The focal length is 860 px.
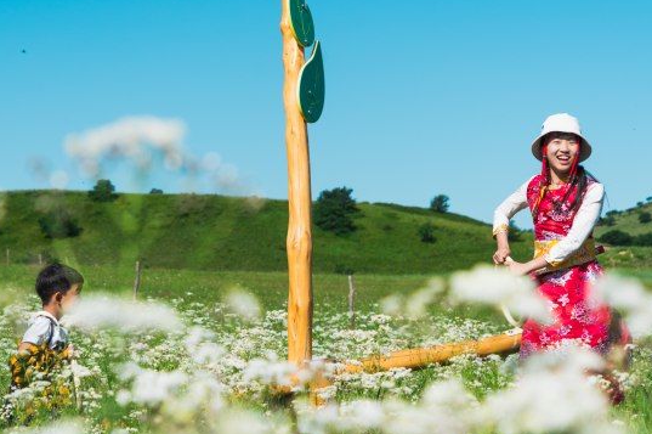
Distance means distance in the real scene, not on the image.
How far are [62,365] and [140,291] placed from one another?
28071 mm

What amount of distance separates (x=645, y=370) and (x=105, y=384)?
443cm

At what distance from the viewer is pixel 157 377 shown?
4535 millimetres

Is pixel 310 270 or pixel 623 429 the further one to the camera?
pixel 310 270

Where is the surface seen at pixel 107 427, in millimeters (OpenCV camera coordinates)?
(-1355, 1303, 5303)

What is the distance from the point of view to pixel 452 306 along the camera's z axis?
20.5m

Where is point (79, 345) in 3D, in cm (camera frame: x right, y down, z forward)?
(-286, 149, 993)

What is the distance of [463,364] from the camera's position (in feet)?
23.9

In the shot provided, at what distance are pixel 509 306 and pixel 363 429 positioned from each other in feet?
8.93

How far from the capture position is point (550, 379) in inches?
173

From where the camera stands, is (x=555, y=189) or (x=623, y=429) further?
(x=555, y=189)

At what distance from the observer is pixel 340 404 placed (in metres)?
5.70

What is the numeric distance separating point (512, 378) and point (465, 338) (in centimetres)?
289

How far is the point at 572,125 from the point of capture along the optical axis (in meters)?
6.40

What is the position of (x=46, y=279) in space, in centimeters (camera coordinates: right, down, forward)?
(-220, 49, 675)

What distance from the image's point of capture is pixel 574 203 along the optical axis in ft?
21.5

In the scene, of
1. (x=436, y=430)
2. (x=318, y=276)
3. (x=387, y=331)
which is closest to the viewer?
(x=436, y=430)

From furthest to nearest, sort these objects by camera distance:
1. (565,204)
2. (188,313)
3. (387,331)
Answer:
(188,313) → (387,331) → (565,204)

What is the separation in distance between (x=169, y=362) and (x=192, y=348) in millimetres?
559

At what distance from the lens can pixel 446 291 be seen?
2699 centimetres

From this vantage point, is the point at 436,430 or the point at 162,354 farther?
the point at 162,354

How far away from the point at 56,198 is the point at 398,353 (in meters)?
3.19

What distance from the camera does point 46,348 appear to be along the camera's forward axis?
21.5ft
